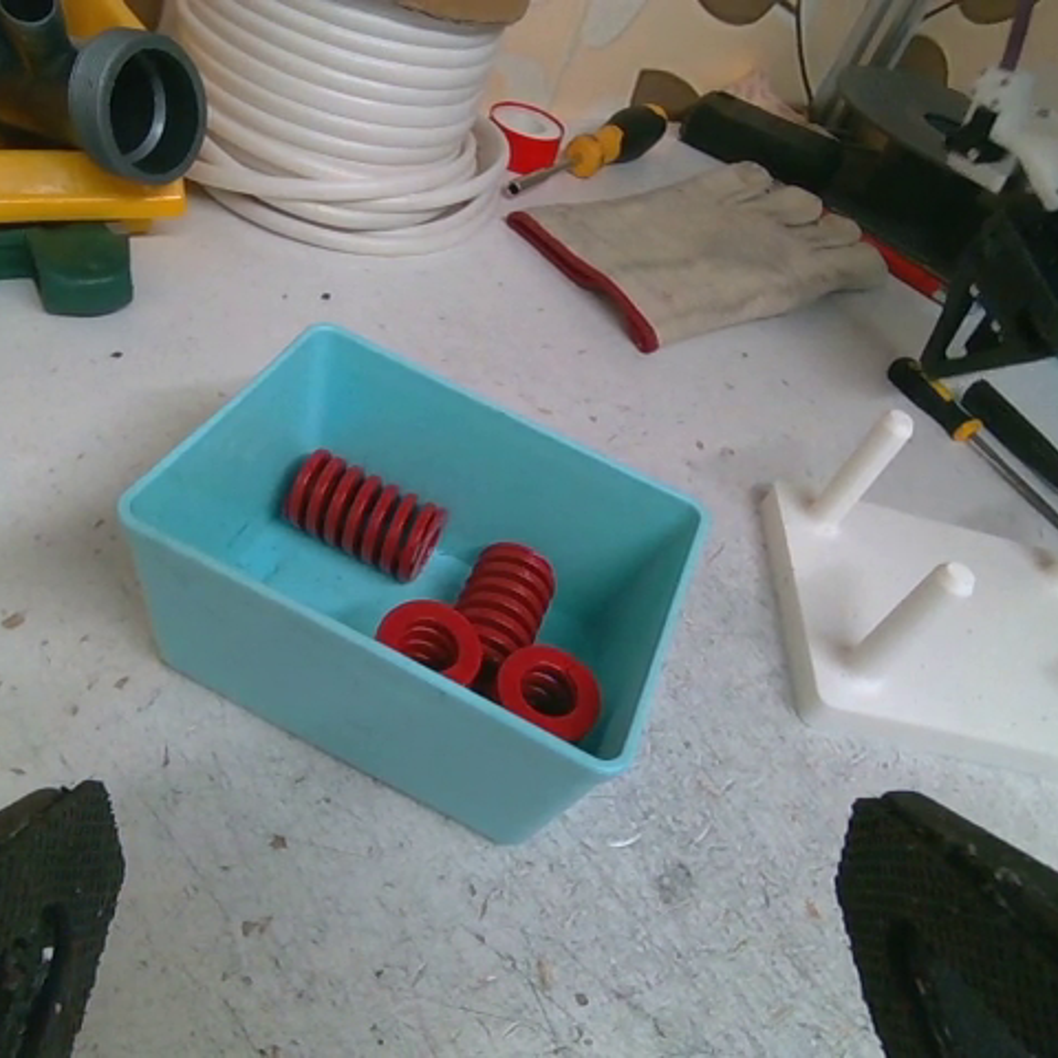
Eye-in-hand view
Tell me the distance between the camera and the teal bin near <294, 640>.
(A) 22.0 cm
(B) 12.7 cm
(A) 22.0 cm
Find the true width of the teal bin near <294, 640>.
(A) 14.4 cm
(B) 28.7 cm
(C) 7.2 cm
(A) 14.4 cm
